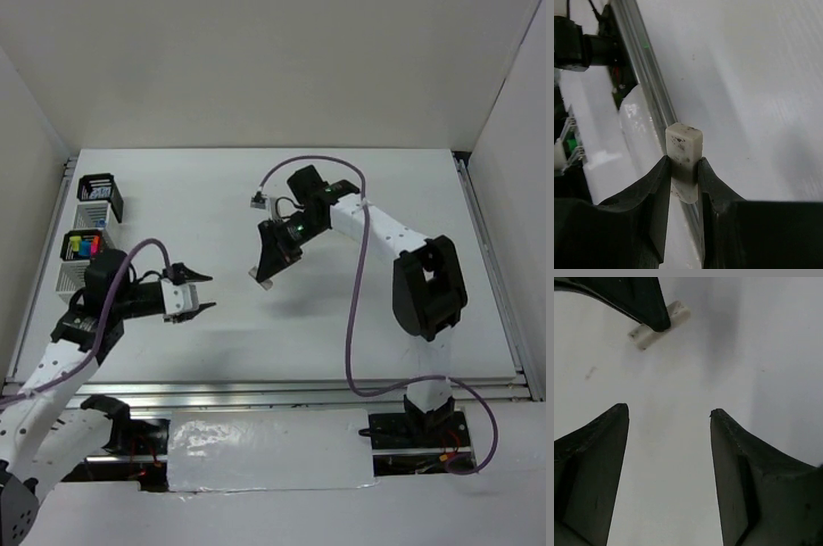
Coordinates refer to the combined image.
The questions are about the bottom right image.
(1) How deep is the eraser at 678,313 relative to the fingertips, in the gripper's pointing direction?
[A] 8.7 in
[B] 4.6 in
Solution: B
